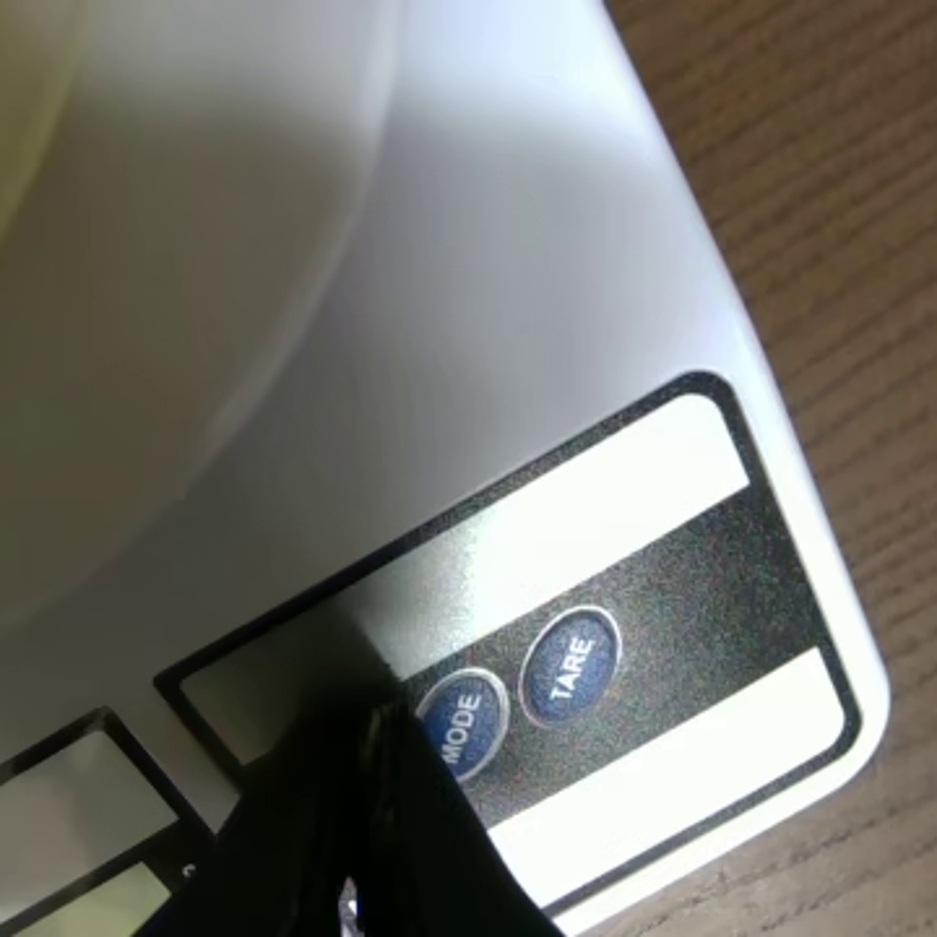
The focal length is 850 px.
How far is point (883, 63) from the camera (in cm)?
10.3
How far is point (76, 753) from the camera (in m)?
0.090
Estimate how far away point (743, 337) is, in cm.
8.7
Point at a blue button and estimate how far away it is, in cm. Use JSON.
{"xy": [568, 672], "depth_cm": 9.5}
